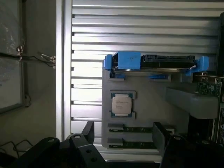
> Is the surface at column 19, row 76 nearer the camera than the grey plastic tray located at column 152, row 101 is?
No.
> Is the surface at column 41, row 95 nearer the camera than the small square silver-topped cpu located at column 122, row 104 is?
No.
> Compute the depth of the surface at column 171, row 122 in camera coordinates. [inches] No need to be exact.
Approximately 12 in.
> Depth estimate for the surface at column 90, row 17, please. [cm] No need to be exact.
Approximately 31 cm.
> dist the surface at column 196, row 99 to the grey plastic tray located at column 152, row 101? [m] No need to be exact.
Approximately 0.14 m.
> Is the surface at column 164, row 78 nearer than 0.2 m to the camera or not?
No.
